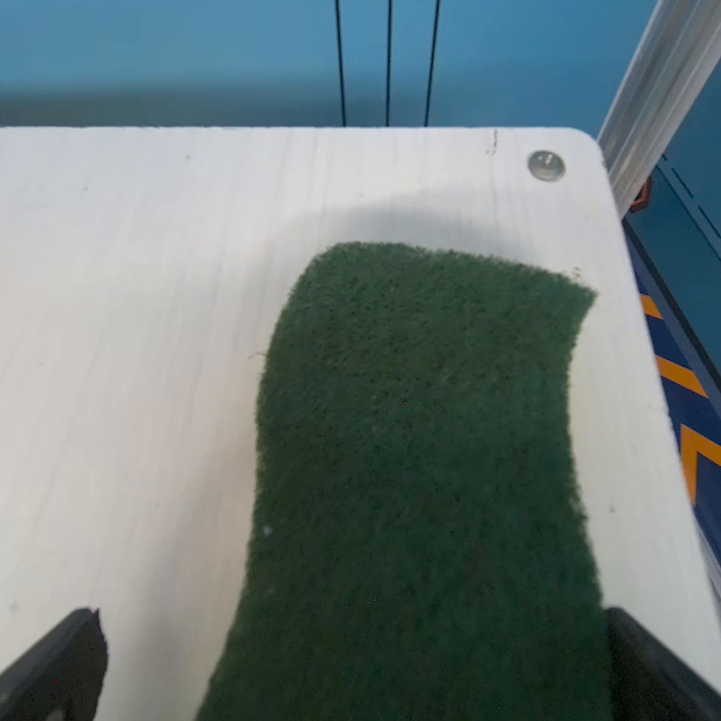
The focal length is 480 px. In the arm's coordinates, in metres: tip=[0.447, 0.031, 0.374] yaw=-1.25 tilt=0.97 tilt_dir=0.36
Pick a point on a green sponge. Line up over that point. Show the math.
Green sponge: at (410, 674)
Going straight down, the gripper lands at: (347, 634)
Error right in the picture ≈ 0.011 m
Error up in the picture ≈ -0.006 m
Picture right, in the arm's axes = (cos(yaw), sin(yaw)) = (cos(-1.25), sin(-1.25)) = (0.315, -0.949)
Picture up, in the arm's axes = (-sin(yaw), cos(yaw)) = (0.949, 0.315)
Move = error right × picture right + error up × picture up = 0.011 × (0.315, -0.949) + (-0.006) × (0.949, 0.315) = (-0.002, -0.012) m
Goal = tip + move = (0.447, 0.031) + (-0.002, -0.012) = (0.445, 0.019) m
Distance to move = √((-0.002)² + (-0.012)²) = 0.012 m
Lined up before moving (within 0.02 m)? 0.012 < 0.02, so yes
